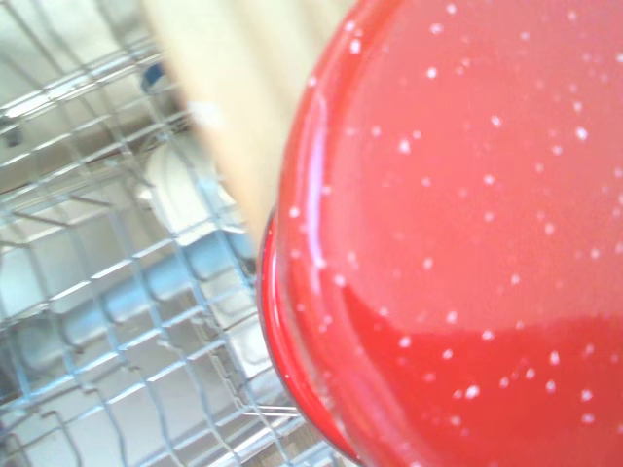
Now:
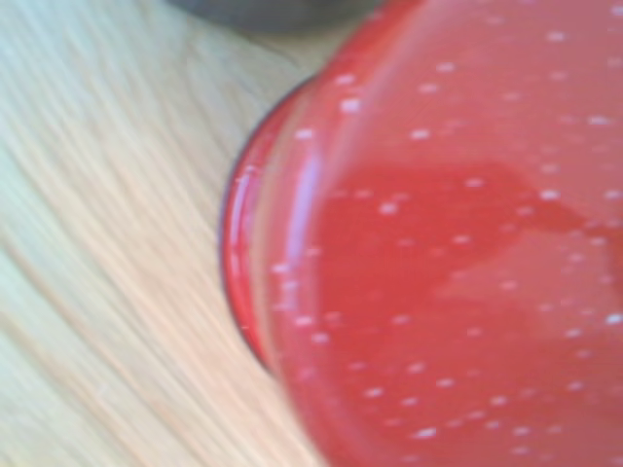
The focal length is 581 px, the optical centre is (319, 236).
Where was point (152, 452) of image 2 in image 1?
out of view
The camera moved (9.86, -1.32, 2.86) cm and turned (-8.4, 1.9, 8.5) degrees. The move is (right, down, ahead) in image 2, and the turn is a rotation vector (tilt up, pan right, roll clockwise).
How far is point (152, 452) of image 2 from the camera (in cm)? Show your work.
In image 1: out of view, so can't triangulate
Depth by eye ≈ 13.5 cm
